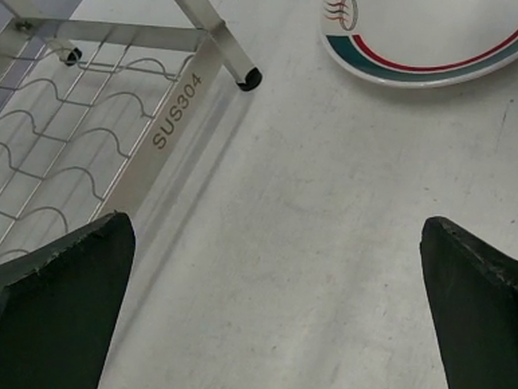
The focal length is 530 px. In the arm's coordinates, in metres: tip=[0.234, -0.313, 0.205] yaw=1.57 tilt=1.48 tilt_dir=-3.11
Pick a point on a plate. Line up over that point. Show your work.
Plate: pixel (432, 10)
Spot straight below the gripper: (411, 375)
Error right in the picture: about 0.053 m
Error up in the picture: about 0.272 m
Picture right, in the arm's axes = (cos(yaw), sin(yaw)) = (cos(1.57), sin(1.57)) = (0.001, 1.000)
Picture up, in the arm's axes = (-sin(yaw), cos(yaw)) = (-1.000, 0.001)
Move = error right * picture right + error up * picture up = 0.053 * (0.001, 1.000) + 0.272 * (-1.000, 0.001) = (-0.272, 0.053) m
Target = tip + move = (0.234, -0.313) + (-0.272, 0.053) = (-0.038, -0.260) m
Distance to move = sqrt((-0.272)^2 + 0.053^2) = 0.277 m
Lined up already (within 0.02 m)? 0.277 >= 0.02, so no
